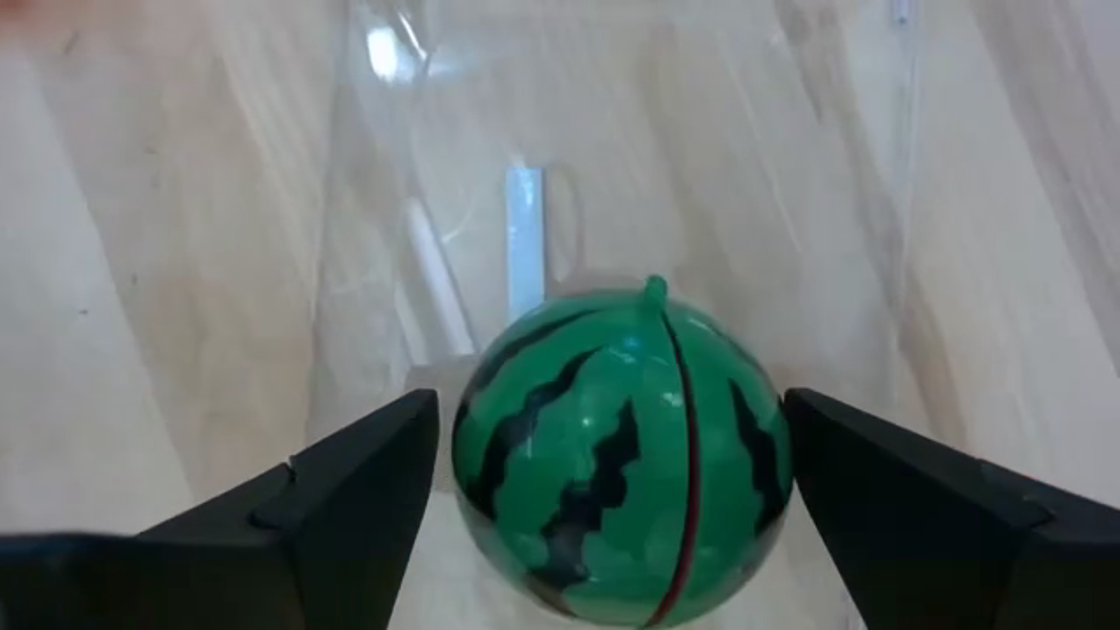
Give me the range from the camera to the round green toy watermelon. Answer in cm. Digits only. 8.3
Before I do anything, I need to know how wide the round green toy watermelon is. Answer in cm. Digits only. 5.6
